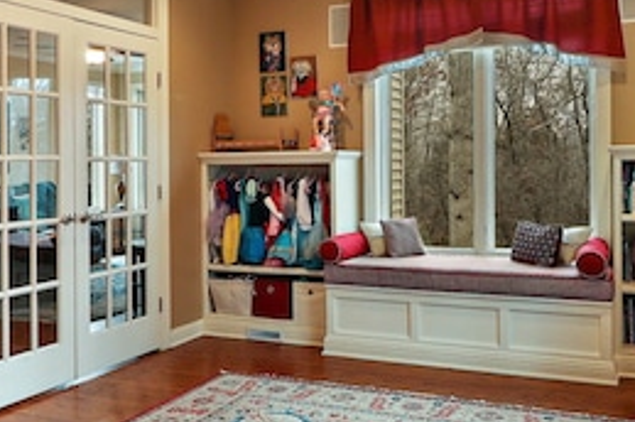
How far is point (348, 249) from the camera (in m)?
4.408
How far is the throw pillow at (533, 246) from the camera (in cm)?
418.4
